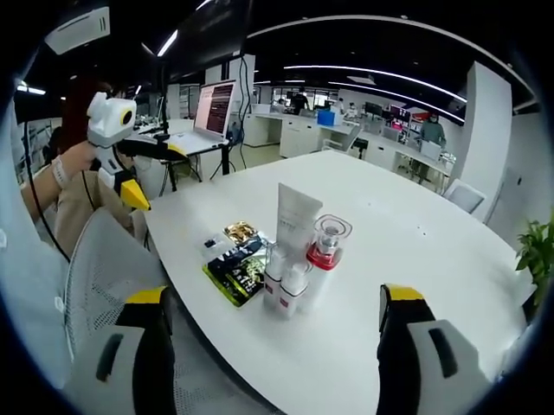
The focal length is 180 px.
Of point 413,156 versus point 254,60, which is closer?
point 413,156

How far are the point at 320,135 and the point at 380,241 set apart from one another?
2482 millimetres

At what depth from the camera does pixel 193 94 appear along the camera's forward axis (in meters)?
4.08

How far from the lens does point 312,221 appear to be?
0.20 metres

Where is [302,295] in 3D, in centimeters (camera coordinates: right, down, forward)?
(3.6, 11.5, 21.9)

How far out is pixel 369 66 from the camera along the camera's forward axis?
3.06 m

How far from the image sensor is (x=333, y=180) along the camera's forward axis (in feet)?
2.39

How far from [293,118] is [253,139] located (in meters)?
1.03

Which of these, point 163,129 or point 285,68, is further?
point 285,68

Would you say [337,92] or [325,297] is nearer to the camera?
[325,297]

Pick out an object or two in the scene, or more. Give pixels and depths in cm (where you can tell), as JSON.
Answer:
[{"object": "potted plant", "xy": [537, 251]}, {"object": "tube", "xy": [297, 216], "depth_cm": 21.0}, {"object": "laptop screen", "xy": [213, 108], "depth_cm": 64.2}, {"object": "red-collared bottle", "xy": [328, 246], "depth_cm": 19.2}, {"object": "grey mesh chair", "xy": [104, 259]}]

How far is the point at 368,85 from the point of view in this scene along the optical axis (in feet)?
13.89

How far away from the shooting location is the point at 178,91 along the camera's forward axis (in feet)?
12.57

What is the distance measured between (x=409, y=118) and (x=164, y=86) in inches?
188.32

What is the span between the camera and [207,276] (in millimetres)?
305

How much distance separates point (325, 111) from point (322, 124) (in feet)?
0.77

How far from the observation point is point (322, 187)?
65.9cm

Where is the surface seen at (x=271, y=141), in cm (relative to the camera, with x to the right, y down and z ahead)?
(-8.3, -144.0, 377.5)
